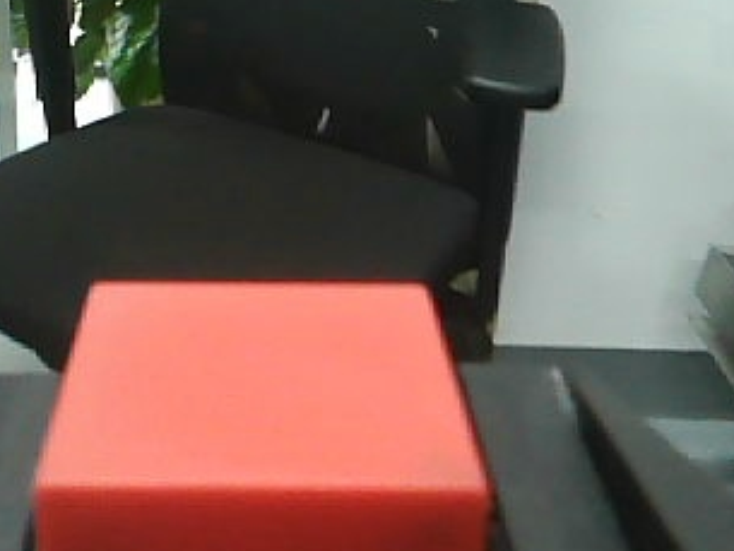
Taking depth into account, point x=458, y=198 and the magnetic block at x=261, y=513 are 1.19 metres apart.
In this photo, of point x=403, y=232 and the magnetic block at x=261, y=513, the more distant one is point x=403, y=232.
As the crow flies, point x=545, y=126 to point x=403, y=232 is 0.34 metres.
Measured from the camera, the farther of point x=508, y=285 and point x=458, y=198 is point x=508, y=285.
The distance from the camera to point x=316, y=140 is 1.40 metres.
